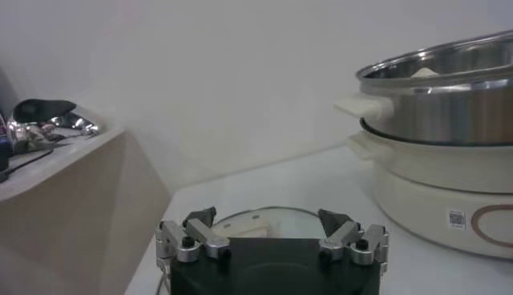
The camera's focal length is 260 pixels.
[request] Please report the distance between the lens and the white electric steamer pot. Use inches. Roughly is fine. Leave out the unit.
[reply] 11
